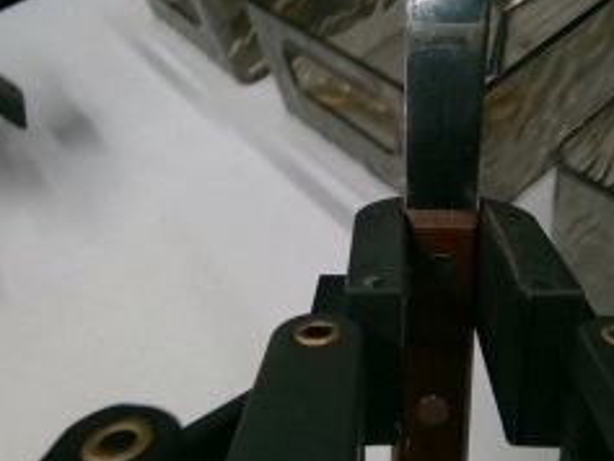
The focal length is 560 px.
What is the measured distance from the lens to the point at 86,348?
266 mm

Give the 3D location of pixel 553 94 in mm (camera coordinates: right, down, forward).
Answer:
(100, -55, 216)

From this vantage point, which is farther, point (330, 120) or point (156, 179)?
point (156, 179)

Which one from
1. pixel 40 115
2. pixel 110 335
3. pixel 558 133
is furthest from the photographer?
pixel 40 115

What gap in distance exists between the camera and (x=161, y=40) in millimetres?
425

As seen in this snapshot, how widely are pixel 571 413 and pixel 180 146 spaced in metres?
0.301

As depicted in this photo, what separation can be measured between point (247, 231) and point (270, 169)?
41 mm

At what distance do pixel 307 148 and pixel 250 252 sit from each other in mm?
70

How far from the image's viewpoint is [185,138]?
1.126ft

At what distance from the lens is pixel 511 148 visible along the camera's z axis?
219 millimetres

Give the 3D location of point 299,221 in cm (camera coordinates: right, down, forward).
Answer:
(-0.3, -0.5, 27.6)

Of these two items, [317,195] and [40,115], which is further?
[40,115]

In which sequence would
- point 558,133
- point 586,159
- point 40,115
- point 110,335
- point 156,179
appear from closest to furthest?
point 586,159, point 558,133, point 110,335, point 156,179, point 40,115

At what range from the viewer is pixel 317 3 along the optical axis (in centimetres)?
33.6

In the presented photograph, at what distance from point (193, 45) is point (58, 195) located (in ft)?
0.469

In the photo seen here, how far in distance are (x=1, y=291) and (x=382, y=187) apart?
0.198m

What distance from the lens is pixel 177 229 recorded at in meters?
0.297

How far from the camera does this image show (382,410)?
0.074m

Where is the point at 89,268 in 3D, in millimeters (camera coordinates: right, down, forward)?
(-107, 18, 297)

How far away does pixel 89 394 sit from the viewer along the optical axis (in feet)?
0.820

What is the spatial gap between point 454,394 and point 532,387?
19 millimetres

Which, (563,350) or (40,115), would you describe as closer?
(563,350)

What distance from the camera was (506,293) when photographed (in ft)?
0.246
